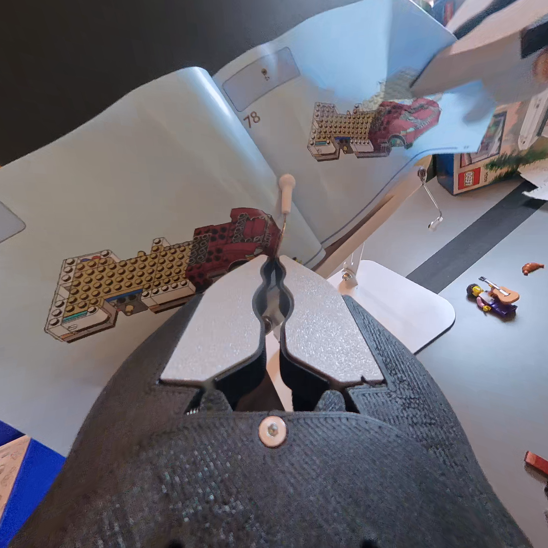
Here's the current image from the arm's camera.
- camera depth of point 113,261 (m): 0.113
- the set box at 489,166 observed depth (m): 0.373
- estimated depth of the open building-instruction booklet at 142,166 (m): 0.112
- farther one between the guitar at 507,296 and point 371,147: guitar at 507,296
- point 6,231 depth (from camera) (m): 0.096
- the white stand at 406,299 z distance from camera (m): 0.294
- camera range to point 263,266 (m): 0.116
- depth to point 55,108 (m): 0.111
